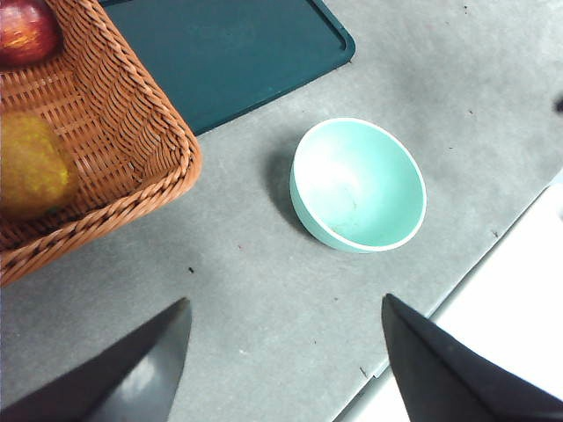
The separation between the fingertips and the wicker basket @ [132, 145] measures 23.2 centimetres.
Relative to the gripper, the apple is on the left.
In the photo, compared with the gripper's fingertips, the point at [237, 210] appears higher.
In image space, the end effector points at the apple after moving up.
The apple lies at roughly 27.5 centimetres from the camera.
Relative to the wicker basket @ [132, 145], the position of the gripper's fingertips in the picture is lower.
